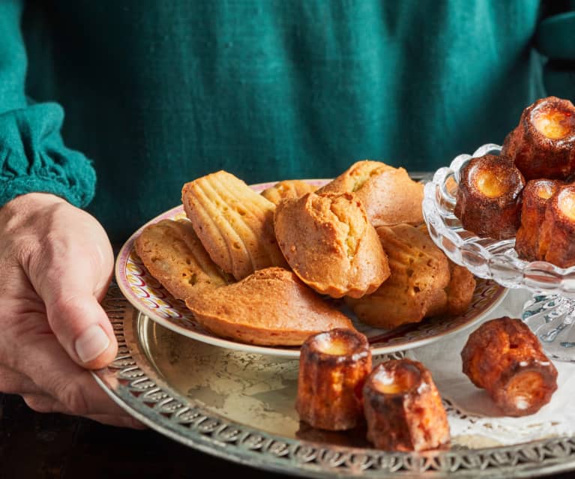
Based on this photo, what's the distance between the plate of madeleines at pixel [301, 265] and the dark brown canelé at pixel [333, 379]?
3.5 inches
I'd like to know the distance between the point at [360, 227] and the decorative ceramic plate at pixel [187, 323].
4.1 inches
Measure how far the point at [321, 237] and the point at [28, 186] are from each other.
8.9 inches
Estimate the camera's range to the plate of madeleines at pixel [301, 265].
23.0 inches
